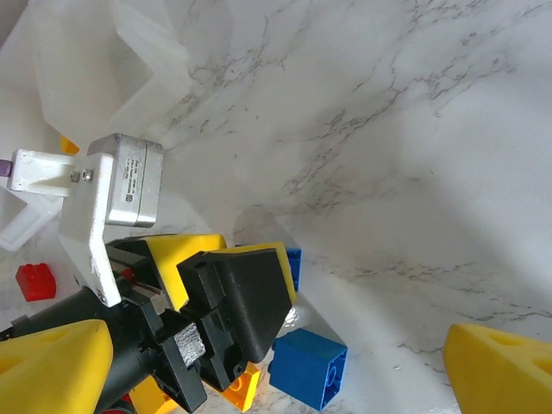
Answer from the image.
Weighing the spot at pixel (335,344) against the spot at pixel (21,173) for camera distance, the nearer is the spot at pixel (21,173).
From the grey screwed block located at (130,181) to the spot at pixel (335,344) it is 0.167 m.
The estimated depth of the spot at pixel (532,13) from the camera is 0.185 m.
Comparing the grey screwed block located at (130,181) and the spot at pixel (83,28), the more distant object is the spot at pixel (83,28).
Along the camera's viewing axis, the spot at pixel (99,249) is 0.139 m out.
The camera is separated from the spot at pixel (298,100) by 0.260 m.
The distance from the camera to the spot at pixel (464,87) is 0.200 m.
